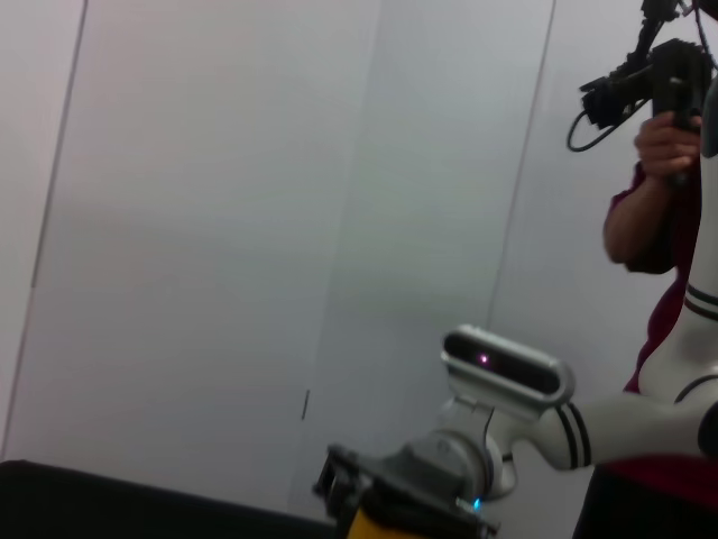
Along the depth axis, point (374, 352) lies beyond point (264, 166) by 1.5 feet.
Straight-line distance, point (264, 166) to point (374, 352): 1.9 feet.
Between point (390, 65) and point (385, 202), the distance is 0.9 feet.
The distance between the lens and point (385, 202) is 4.6 feet.
